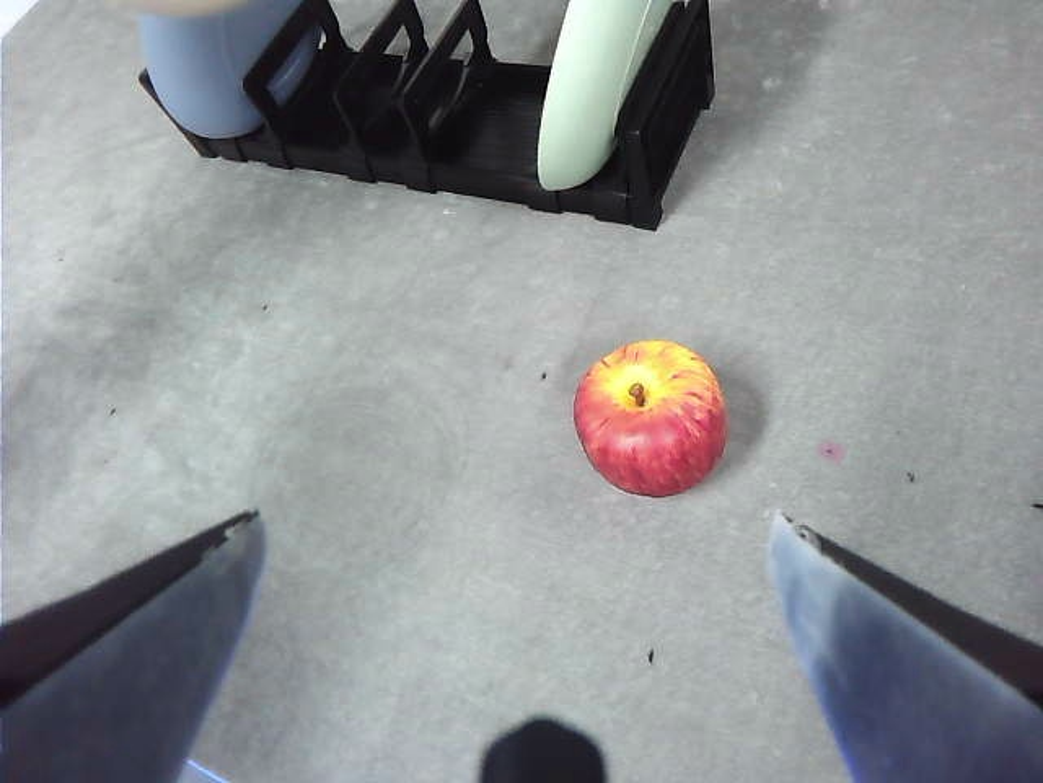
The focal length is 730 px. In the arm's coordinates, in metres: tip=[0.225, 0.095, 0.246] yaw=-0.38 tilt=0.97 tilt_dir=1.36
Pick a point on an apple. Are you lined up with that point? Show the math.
Apple: pixel (649, 415)
Going straight down, the gripper lands at: (652, 729)
Offset right in the picture ≈ 0.014 m
Offset up in the picture ≈ 0.118 m
Picture right, in the arm's axes = (cos(yaw), sin(yaw)) = (cos(-0.38), sin(-0.38)) = (0.929, -0.371)
Picture up, in the arm's axes = (-sin(yaw), cos(yaw)) = (0.371, 0.929)
Move = offset right · picture right + offset up · picture up = 0.014 · (0.929, -0.371) + 0.118 · (0.371, 0.929) = (0.057, 0.104) m
Goal = tip + move = (0.225, 0.095) + (0.057, 0.104) = (0.282, 0.199) m
Distance to move = √(0.057² + 0.104²) = 0.119 m
Lined up (within 0.02 m)? 0.119 ≥ 0.02, so no
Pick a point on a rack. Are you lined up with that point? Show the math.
Rack: pixel (432, 121)
Going straight down, the gripper lands at: (652, 729)
Offset right in the picture ≈ -0.118 m
Offset up in the picture ≈ 0.384 m
Picture right, in the arm's axes = (cos(yaw), sin(yaw)) = (cos(-0.38), sin(-0.38)) = (0.929, -0.371)
Picture up, in the arm's axes = (-sin(yaw), cos(yaw)) = (0.371, 0.929)
Move = offset right · picture right + offset up · picture up = -0.118 · (0.929, -0.371) + 0.384 · (0.371, 0.929) = (0.033, 0.401) m
Goal = tip + move = (0.225, 0.095) + (0.033, 0.401) = (0.258, 0.496) m
Distance to move = √(0.033² + 0.401²) = 0.402 m
Lined up (within 0.02 m)? 0.402 ≥ 0.02, so no
